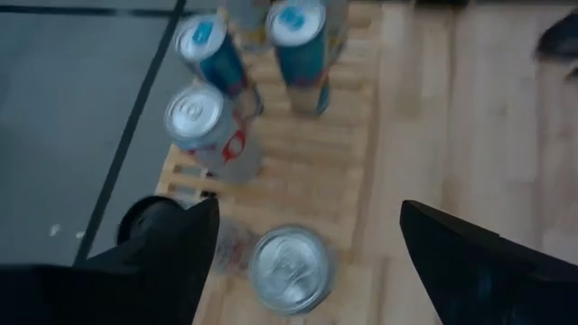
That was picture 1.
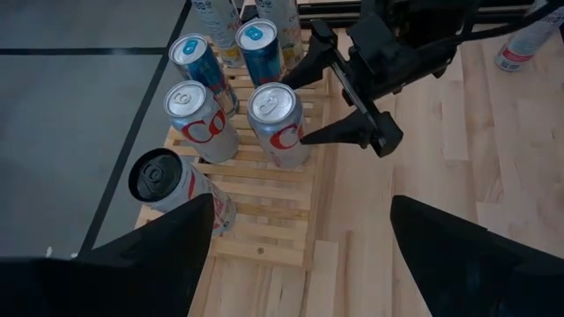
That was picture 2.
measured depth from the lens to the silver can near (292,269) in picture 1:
19.8 cm.
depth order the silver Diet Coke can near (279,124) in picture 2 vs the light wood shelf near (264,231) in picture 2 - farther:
The light wood shelf.
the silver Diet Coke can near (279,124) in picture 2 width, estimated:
5.6 cm.
